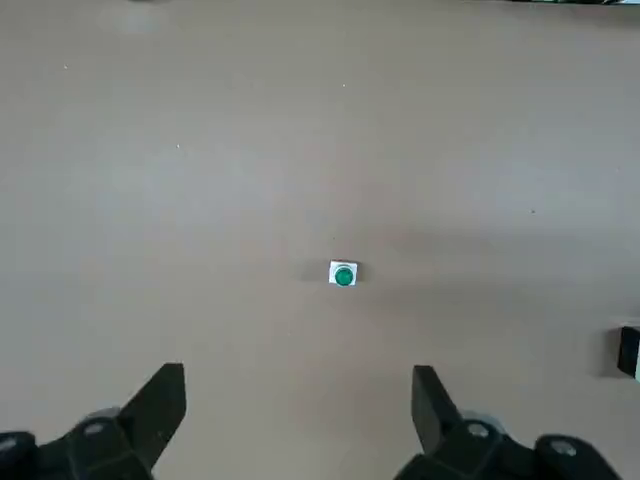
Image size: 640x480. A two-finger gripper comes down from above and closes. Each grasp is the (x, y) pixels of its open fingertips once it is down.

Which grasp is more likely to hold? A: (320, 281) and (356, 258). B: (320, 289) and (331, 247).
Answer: A

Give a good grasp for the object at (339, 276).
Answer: [[341, 288], [346, 257]]

